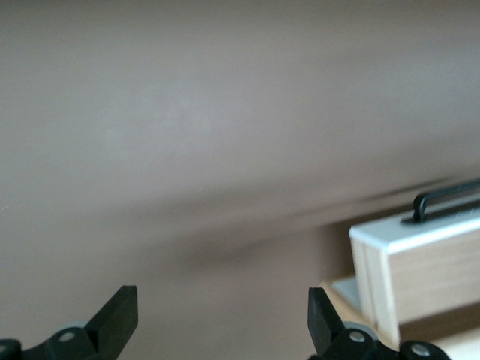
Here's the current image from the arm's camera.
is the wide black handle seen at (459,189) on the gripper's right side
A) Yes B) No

A)

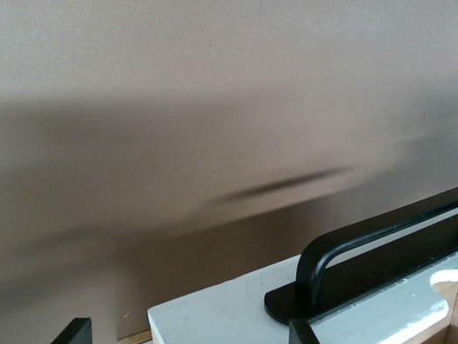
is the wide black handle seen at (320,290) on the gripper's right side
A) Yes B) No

A)

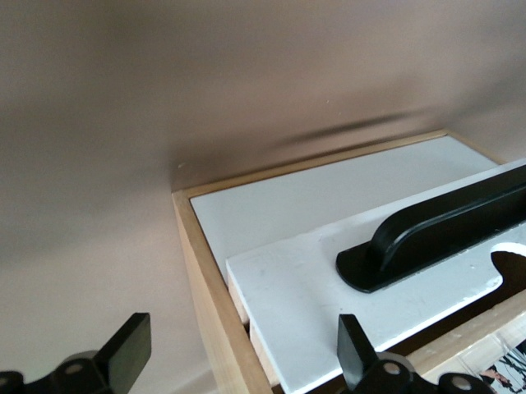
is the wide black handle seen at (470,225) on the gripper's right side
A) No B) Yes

B)

